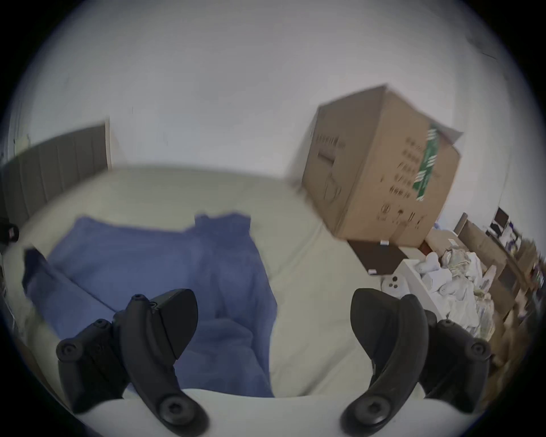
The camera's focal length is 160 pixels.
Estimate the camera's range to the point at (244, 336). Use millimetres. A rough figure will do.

203 mm

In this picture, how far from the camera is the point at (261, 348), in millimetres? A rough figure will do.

194 mm

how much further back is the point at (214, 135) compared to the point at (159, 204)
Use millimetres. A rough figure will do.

363 mm

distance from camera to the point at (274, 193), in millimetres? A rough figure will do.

735 mm

